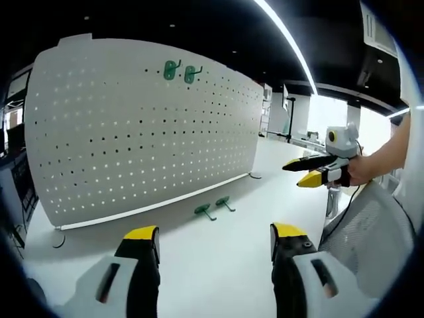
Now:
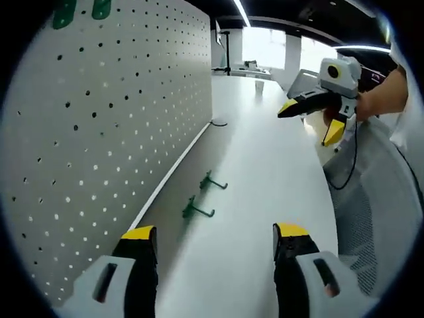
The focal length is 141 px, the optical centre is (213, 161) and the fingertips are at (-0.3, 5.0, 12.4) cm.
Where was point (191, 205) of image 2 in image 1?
[204, 210]
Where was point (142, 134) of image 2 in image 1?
[185, 158]
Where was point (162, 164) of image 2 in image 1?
[193, 183]
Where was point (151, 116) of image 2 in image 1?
[197, 150]
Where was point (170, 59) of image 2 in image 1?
[225, 118]
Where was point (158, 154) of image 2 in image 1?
[191, 175]
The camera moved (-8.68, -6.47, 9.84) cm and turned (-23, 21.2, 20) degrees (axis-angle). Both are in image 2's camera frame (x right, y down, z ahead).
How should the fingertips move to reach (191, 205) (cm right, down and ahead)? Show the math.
Match in image 1: (204, 210)
Lens distortion: small
Without the rotation = (204, 210) rotated by (23, -21.2, -20) degrees = (159, 163)
Parallax in y = 163 - 205 = -42 px
Pixels from centre = 163 - 161 = 2 px
Depth = (focal length * move down - pixels from centre * move ahead) / parallax = (141 * (-6.47) - 2 * 9.84) / (-42) = (-912.27 - 19.68) / (-42) = -931.95 / (-42) = 22.2 cm
Right of the camera: about -3.6 cm
Down from the camera: about 7.1 cm
Offset = (right, down, depth) - fingertips = (-3.6, 7.1, 22.2) - (-0.3, 5.0, 12.4) = (-3.3, 2.1, 9.8) cm
If I closed now, would that point be between the fingertips? no
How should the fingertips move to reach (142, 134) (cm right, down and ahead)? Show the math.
Match in image 1: (185, 158)
Lens distortion: too large to triangulate
Depth by eye: about 18.6 cm
Right of the camera: about -10.5 cm
Down from the camera: about -4.0 cm
Offset = (right, down, depth) - fingertips = (-10.5, -4.0, 18.6) - (-0.3, 5.0, 12.4) = (-10.2, -9.0, 6.2) cm
If I closed now, would that point be between the fingertips? no
